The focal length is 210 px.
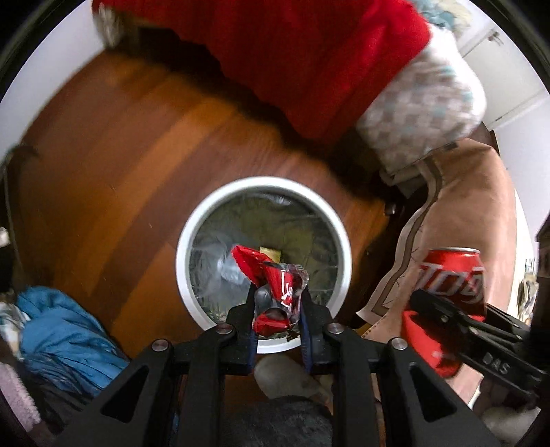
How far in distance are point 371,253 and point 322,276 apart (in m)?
0.346

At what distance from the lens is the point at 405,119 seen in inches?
13.62

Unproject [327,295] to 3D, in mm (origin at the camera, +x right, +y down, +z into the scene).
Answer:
(77, 97, 311)

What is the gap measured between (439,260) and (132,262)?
0.623 metres

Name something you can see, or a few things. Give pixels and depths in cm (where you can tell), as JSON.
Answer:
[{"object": "crumpled red wrapper", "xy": [271, 282], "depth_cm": 9.5}, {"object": "white round trash bin", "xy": [206, 220], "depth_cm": 28.3}, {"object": "pinkish cloth", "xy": [481, 220]}, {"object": "red blanket", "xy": [309, 55], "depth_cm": 33.6}, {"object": "brown wooden floor", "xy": [137, 144], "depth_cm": 52.1}]

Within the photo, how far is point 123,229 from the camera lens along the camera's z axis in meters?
0.479

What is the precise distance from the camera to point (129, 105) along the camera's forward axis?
0.531 metres

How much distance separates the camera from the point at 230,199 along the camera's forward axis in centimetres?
29.1

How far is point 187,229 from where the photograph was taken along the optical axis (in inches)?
10.13

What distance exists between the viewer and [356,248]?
60.6 cm

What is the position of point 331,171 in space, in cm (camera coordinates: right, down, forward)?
(17.2, -19.4, 62.9)

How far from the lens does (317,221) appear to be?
12.78 inches

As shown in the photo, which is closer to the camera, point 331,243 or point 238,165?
point 331,243

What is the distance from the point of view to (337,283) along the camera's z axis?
301mm

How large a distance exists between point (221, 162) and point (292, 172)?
0.208 metres

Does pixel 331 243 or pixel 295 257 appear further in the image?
pixel 295 257

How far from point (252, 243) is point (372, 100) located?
1.427 ft

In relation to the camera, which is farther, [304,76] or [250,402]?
[250,402]
